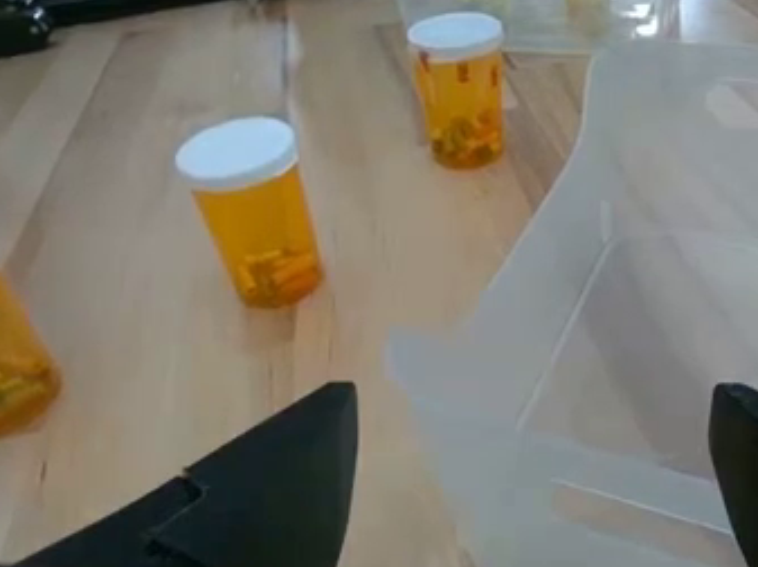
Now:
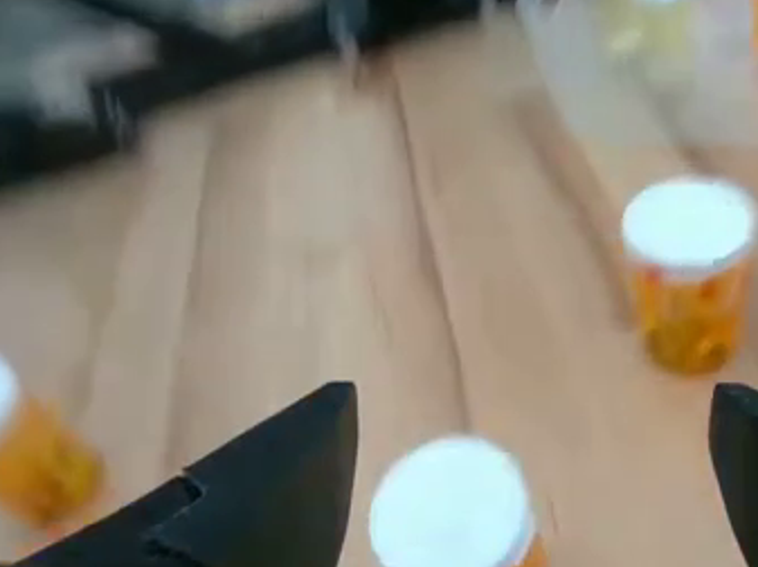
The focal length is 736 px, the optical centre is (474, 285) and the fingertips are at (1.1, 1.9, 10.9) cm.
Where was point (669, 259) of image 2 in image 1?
[436, 45]
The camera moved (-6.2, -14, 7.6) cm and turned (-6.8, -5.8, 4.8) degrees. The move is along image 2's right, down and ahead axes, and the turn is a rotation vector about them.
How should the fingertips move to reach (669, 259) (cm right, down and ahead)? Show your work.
Same point in image 1: (436, 45)
Lens distortion: small
Corrected for the turn = (436, 45) rotated by (6.8, 5.8, -4.8) degrees = (486, -54)
Shift in y = -54 - 259 = -313 px
Pixels from centre = -54 - 285 = -339 px
Depth = (focal length · move down - pixels from centre · move ahead) / shift = (736 · (-14) - (-339) · 7.6) / (-313) = (-10304 - (-2576.4)) / (-313) = -7727.6 / (-313) = 24.7 cm
Right of the camera = (x - centre x) · depth / focal length = (669 - 474) · 24.7 / 736 = 6.5 cm
Down from the camera = (y - centre y) · depth / focal length = (259 - 285) · 24.7 / 736 = -0.9 cm
From the fingertips = (right, down, depth) - fingertips = (6.5, -0.9, 24.7) - (1.1, 1.9, 10.9) = (5.4, -2.8, 13.8) cm
Between the fingers? no
